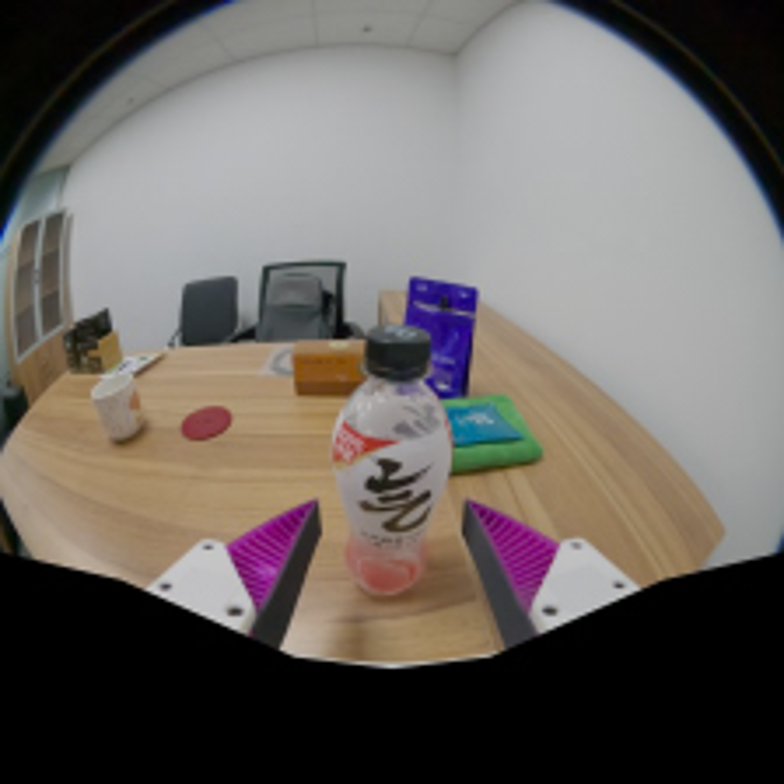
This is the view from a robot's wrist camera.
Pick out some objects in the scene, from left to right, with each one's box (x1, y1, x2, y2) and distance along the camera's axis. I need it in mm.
black office chair: [168, 276, 242, 346]; 1428 mm
red round coaster: [182, 406, 231, 441]; 415 mm
black office chair: [238, 259, 364, 343]; 1237 mm
brown box: [290, 340, 364, 396]; 482 mm
plastic drink bottle: [332, 326, 452, 595]; 136 mm
blue packet: [406, 276, 480, 399]; 457 mm
green cloth: [441, 396, 542, 472]; 365 mm
blue packet: [448, 402, 525, 448]; 394 mm

